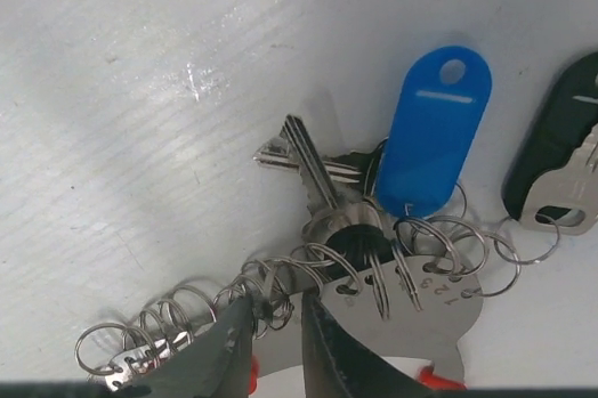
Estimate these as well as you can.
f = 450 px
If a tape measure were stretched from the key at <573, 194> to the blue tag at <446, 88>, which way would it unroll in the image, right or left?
left
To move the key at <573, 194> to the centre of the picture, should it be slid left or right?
left
